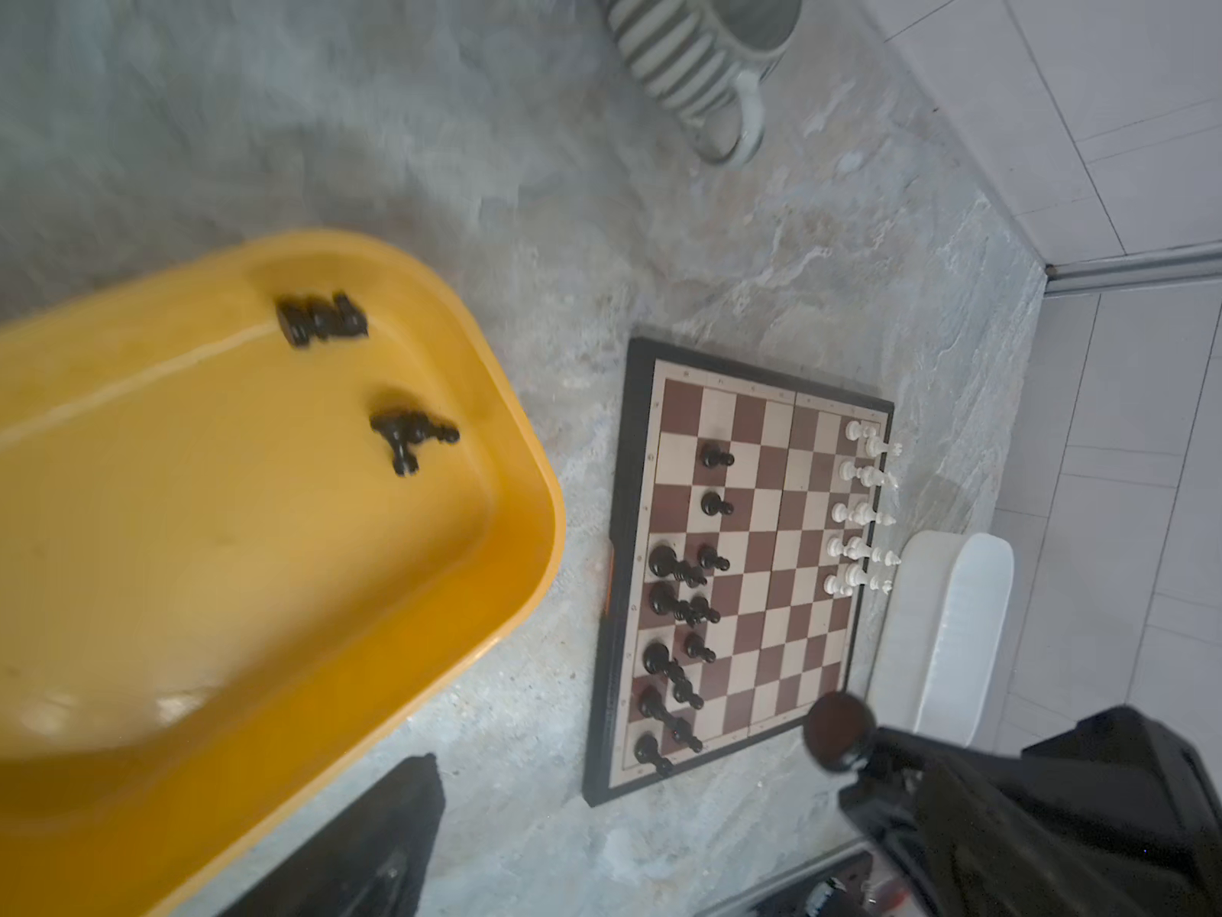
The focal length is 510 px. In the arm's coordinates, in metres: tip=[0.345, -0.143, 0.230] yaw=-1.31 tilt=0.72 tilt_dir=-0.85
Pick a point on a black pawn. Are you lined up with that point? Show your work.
Black pawn: at (712, 504)
Going straight down, the gripper lands at: (410, 536)
Error right in the image ≈ 0.186 m
Error up in the image ≈ -0.004 m
Image right, in the arm's axes = (cos(yaw), sin(yaw)) = (cos(-1.31), sin(-1.31)) = (0.258, -0.966)
Image up, in the arm's axes = (-sin(yaw), cos(yaw)) = (0.966, 0.258)
Move = error right × image right + error up × image up = 0.186 × (0.258, -0.966) + (-0.004) × (0.966, 0.258) = (0.044, -0.181) m
Goal = tip + move = (0.345, -0.143) + (0.044, -0.181) = (0.389, -0.324) m
Distance to move = √(0.044² + (-0.181)²) = 0.186 m
Lined up (within 0.02 m)? 0.186 ≥ 0.02, so no
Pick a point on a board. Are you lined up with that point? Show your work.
Board: at (697, 399)
Going straight down, the gripper lands at: (410, 536)
Error right in the image ≈ 0.175 m
Error up in the image ≈ 0.064 m
Image right, in the arm's axes = (cos(yaw), sin(yaw)) = (cos(-1.31), sin(-1.31)) = (0.258, -0.966)
Image up, in the arm's axes = (-sin(yaw), cos(yaw)) = (0.966, 0.258)
Move = error right × image right + error up × image up = 0.175 × (0.258, -0.966) + 0.064 × (0.966, 0.258) = (0.107, -0.153) m
Goal = tip + move = (0.345, -0.143) + (0.107, -0.153) = (0.452, -0.296) m
Distance to move = √(0.107² + (-0.153)²) = 0.187 m
Lined up (within 0.02 m)? 0.187 ≥ 0.02, so no
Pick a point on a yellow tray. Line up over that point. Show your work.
Yellow tray: at (234, 594)
Going straight down, the gripper lands at: (410, 536)
Error right in the image ≈ -0.071 m
Error up in the image ≈ -0.012 m
Image right, in the arm's axes = (cos(yaw), sin(yaw)) = (cos(-1.31), sin(-1.31)) = (0.258, -0.966)
Image up, in the arm's axes = (-sin(yaw), cos(yaw)) = (0.966, 0.258)
Move = error right × image right + error up × image up = -0.071 × (0.258, -0.966) + (-0.012) × (0.966, 0.258) = (-0.030, 0.065) m
Goal = tip + move = (0.345, -0.143) + (-0.030, 0.065) = (0.315, -0.078) m
Distance to move = √((-0.030)² + 0.065²) = 0.072 m
Lined up to begin with (within 0.02 m)? 0.072 ≥ 0.02, so no
